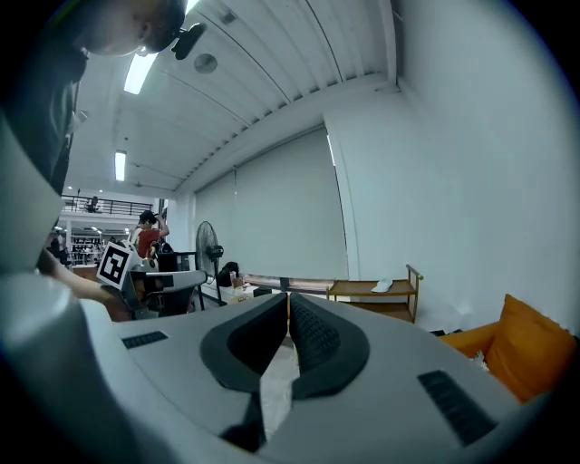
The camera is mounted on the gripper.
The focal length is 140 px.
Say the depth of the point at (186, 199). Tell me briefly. Around 9.8 ft.
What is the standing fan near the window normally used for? It is used to blow air around and keep people cool.
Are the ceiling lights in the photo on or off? On
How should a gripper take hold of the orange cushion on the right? Gently, by an edge or corner.
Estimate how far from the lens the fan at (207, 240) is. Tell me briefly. Roughly 5.0 ft.
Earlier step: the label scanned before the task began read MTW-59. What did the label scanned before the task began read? The label read MTW-59.
